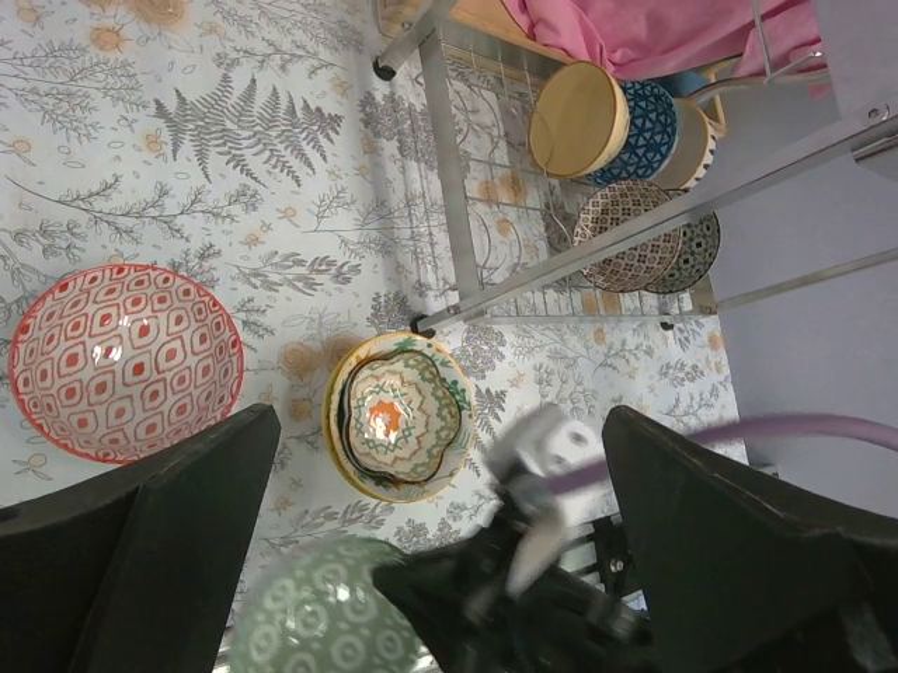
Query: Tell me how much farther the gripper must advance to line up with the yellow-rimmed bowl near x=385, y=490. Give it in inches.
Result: 3.4 inches
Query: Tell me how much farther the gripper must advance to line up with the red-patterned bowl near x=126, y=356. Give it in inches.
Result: 5.5 inches
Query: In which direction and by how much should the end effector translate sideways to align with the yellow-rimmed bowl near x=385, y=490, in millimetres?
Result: Left 43 millimetres
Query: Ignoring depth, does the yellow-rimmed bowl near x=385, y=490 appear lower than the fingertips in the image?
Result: Yes
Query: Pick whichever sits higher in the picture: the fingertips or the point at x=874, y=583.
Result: The fingertips
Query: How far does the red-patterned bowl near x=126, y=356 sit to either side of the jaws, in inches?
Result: Left 8.2 inches
